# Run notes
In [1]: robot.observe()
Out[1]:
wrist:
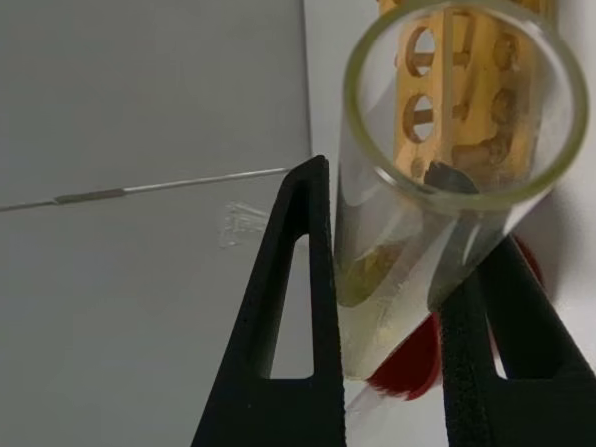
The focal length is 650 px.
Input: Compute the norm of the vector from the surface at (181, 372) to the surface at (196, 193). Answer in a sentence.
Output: The distance separating the surface at (181, 372) and the surface at (196, 193) is roughly 131mm.
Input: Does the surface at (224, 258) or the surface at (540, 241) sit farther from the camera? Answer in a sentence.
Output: Between the surface at (224, 258) and the surface at (540, 241), the object deeper in the scene is the surface at (224, 258).
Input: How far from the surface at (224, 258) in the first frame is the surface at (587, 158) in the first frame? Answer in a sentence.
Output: Going straight from the surface at (587, 158) in the first frame to the surface at (224, 258) in the first frame covers 265mm.
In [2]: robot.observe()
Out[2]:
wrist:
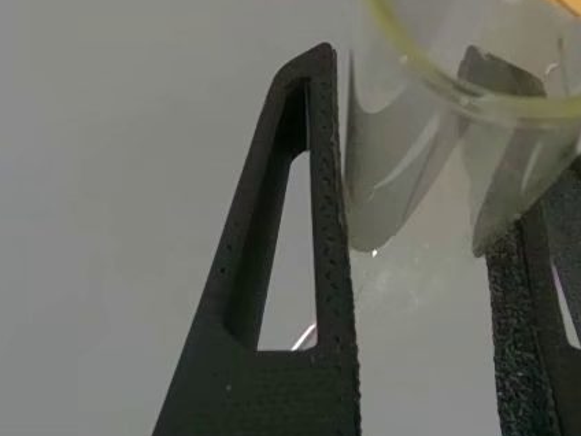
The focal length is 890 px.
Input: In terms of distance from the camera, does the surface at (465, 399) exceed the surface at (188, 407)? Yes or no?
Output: yes
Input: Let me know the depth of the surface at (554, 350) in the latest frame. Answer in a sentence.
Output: The camera sees the surface at (554, 350) in the latest frame at a depth of 83mm.
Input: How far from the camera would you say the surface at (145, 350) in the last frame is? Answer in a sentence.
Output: The surface at (145, 350) in the last frame sits 426mm from the camera.
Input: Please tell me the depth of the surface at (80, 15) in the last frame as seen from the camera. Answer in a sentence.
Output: The surface at (80, 15) in the last frame lies at roughly 406mm from the camera.
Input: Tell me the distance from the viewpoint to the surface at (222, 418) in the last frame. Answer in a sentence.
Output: Measured from the camera, the surface at (222, 418) in the last frame is 80mm away.
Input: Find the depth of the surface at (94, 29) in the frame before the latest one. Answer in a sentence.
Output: In camera coordinates, the surface at (94, 29) in the frame before the latest one has a depth of 407mm.
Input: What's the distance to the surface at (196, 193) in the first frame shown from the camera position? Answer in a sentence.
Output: Seen from the camera, the surface at (196, 193) in the first frame shown lies at a depth of 462mm.
